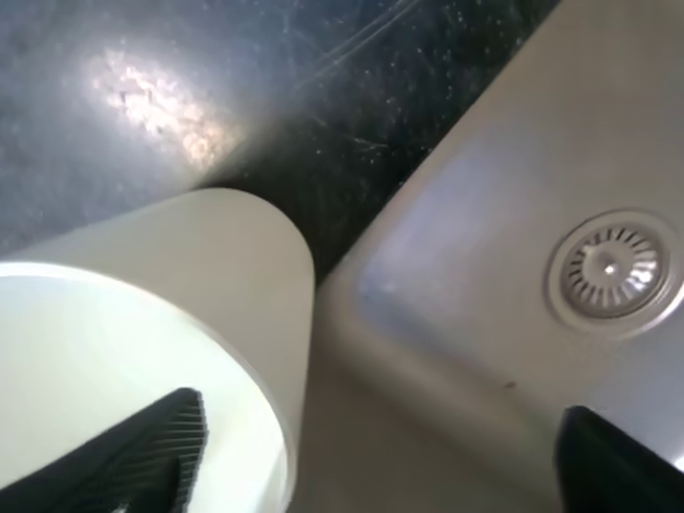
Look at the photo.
Operator: From the camera's point of view, is the spot at pixel (278, 37) or the spot at pixel (166, 480) farther away?
(a) the spot at pixel (166, 480)
(b) the spot at pixel (278, 37)
Robot: (b)
Operator: Distance of the spot at pixel (328, 33) from the lens?
(a) 12.9 cm
(b) 3.1 cm
(c) 8.1 cm
(d) 5.0 cm
Robot: (a)
Operator: The spot at pixel (220, 118) and the spot at pixel (574, 451): which of them is farther from the lens?
(a) the spot at pixel (220, 118)
(b) the spot at pixel (574, 451)
Robot: (a)
Operator: Looking at this photo, what's the depth of the spot at pixel (260, 178)?
(a) 4.9 cm
(b) 2.8 cm
(c) 15.0 cm
(d) 8.5 cm
Robot: (c)
